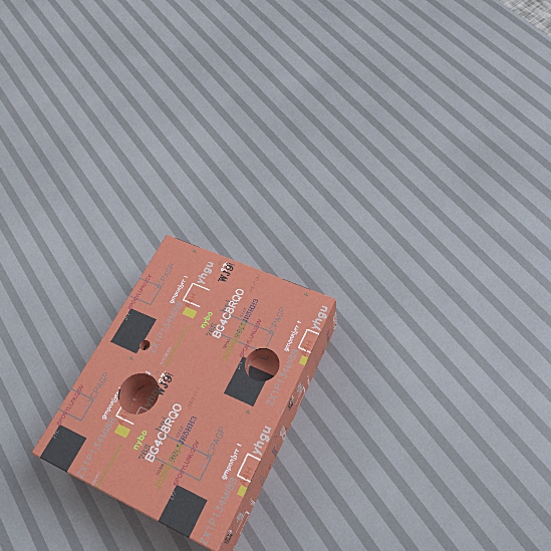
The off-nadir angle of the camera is 27°.
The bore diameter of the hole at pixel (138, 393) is 1.7 cm.
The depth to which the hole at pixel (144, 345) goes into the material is 0.5 cm.
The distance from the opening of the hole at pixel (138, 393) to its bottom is 1.7 cm.
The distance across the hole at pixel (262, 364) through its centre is 1.4 cm.
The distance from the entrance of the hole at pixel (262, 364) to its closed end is 0.9 cm.
